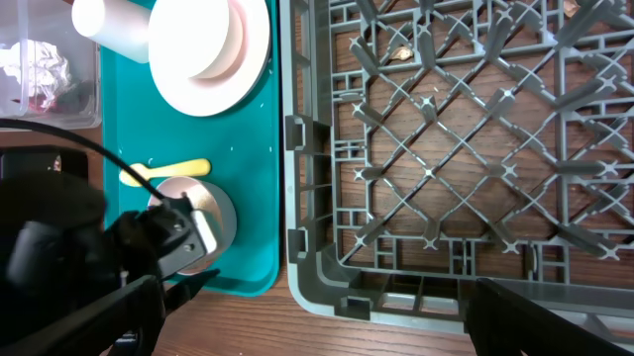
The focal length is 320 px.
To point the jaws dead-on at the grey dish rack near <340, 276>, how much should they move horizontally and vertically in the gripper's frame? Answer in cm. 2.4 cm to the right, 14.7 cm down
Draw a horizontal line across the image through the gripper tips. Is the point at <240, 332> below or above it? below
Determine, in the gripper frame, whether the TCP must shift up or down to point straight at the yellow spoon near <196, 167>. down
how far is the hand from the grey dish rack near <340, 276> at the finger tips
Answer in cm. 22.8 cm
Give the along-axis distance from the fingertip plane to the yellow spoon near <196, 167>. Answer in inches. 12.2 in
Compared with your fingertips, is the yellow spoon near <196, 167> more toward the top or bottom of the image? top
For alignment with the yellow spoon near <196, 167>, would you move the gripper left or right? left
